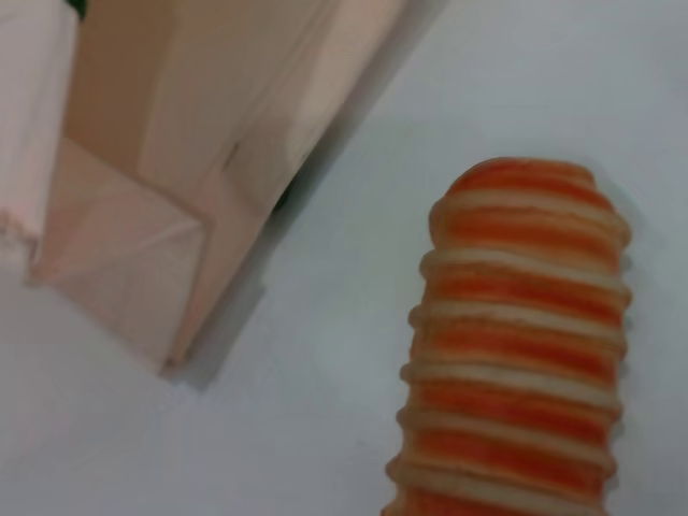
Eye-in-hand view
Distance to the point at [176, 497] exceeds distance to the point at [17, 192] by how much? Reply in plain English.
That's about 4.9 cm.
Along the viewing direction, how far away is the point at [212, 330]? Reply in plain English.
Approximately 23.5 cm.
What's the length of the vector from the point at [176, 497] to the point at [212, 330]? Reply in plain English.
Close to 5.6 cm.
What is the depth value of the point at [173, 170]? Reply in plain English.
Close to 24.6 cm.
38 cm — is the point at [397, 319] closer than that to the camera? Return a boolean.
True
